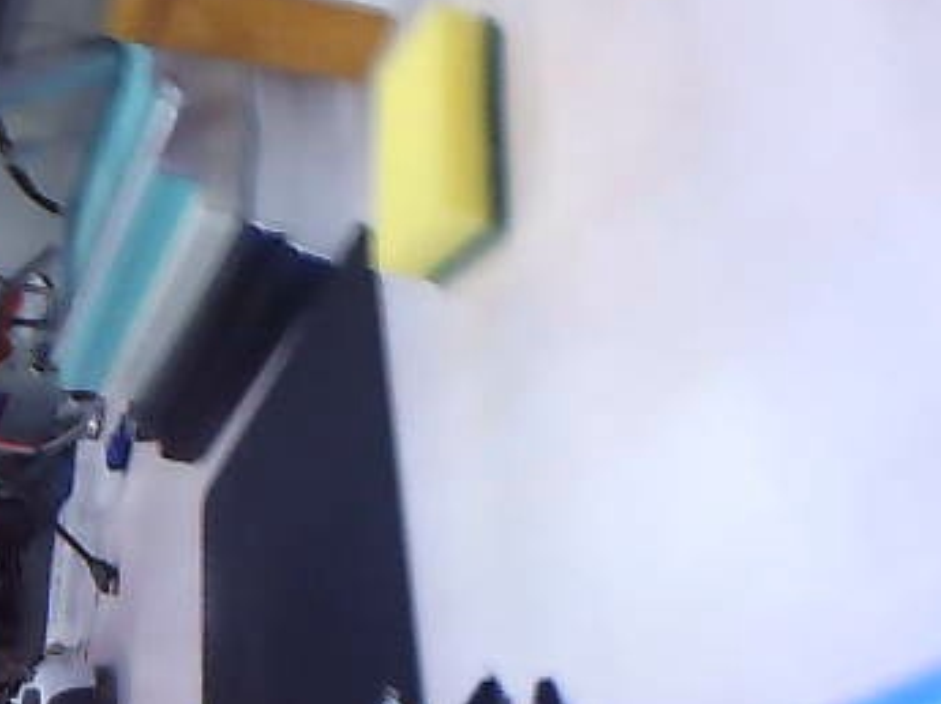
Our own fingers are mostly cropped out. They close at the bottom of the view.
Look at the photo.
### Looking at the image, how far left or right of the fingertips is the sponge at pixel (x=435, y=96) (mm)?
left by 81mm

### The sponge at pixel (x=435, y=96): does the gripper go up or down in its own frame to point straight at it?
down

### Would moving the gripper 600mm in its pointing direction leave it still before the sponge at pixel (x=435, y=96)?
no

